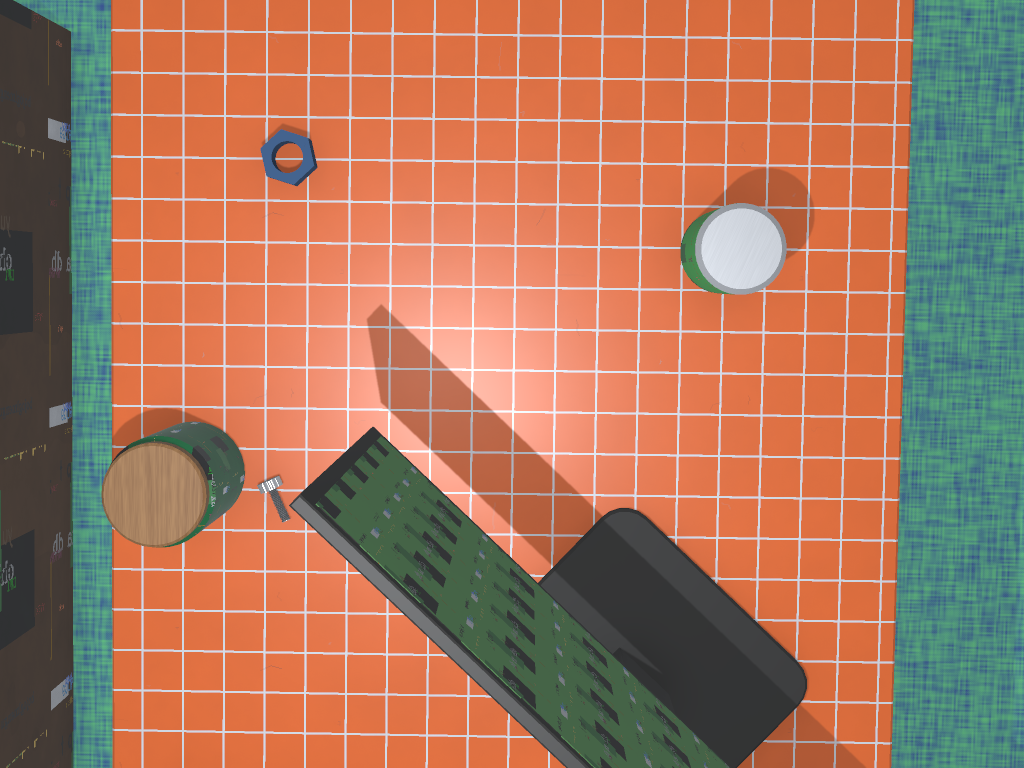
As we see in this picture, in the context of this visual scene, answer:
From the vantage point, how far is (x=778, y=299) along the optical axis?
4.131 ft

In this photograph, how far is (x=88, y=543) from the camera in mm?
2191

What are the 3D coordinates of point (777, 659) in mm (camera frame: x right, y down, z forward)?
(213, 221, 1268)

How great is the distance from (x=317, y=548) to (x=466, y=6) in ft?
1.473

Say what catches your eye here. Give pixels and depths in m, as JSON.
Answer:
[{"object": "can", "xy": [734, 249], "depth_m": 1.136}, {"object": "monitor", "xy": [545, 642], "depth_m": 0.962}]

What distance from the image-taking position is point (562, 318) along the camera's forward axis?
1.262m

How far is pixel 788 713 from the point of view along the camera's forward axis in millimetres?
1271

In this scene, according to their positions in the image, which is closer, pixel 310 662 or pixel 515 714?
pixel 515 714

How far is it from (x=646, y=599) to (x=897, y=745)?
1.076 meters

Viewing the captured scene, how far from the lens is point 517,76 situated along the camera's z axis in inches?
49.22

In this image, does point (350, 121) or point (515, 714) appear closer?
point (515, 714)

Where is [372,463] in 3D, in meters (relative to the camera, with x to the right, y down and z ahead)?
(-0.088, 0.050, 0.999)

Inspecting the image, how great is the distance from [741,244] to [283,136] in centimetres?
37.0

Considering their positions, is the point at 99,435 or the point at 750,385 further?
the point at 99,435

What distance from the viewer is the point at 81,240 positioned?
7.099ft

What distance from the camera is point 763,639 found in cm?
126.7

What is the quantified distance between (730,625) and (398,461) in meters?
0.341

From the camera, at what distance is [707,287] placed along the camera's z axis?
1198mm
